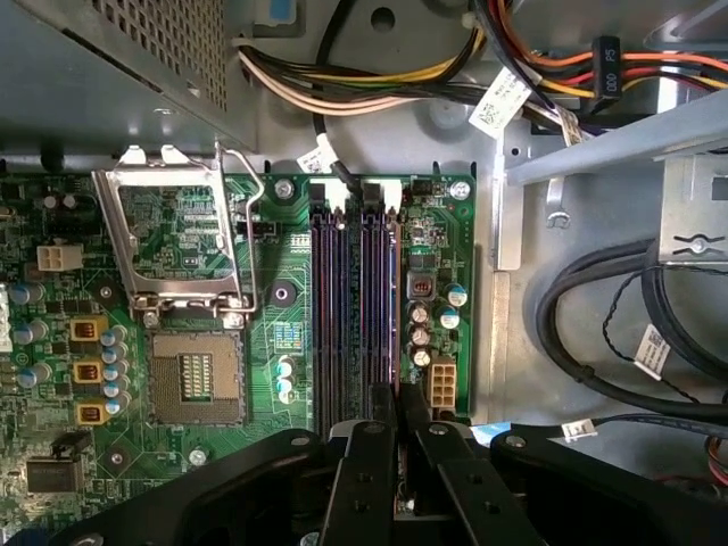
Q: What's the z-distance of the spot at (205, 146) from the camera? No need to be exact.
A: 16 cm
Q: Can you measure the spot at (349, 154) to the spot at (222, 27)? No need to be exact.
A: 7 cm
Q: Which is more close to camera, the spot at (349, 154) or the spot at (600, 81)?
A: the spot at (600, 81)
